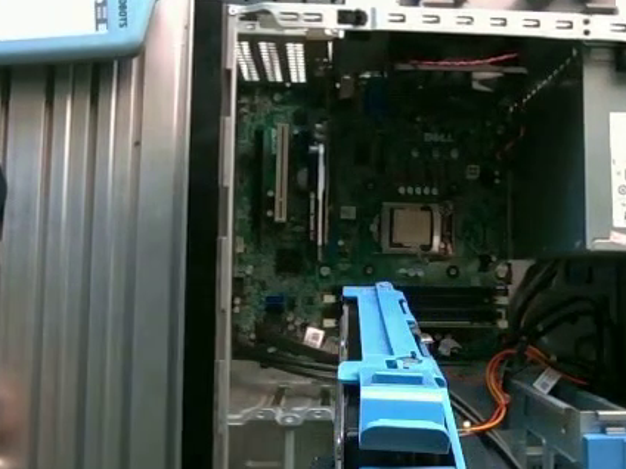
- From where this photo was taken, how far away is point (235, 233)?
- I'd estimate 51.8 cm.
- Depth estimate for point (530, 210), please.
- The depth is 47.8 cm.
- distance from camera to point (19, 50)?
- About 52.0 cm from the camera.
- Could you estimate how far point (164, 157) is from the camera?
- It's 54.6 cm away.
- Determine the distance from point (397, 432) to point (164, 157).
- I'd say 47.9 cm.
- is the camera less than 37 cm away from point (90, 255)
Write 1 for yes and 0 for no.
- 0
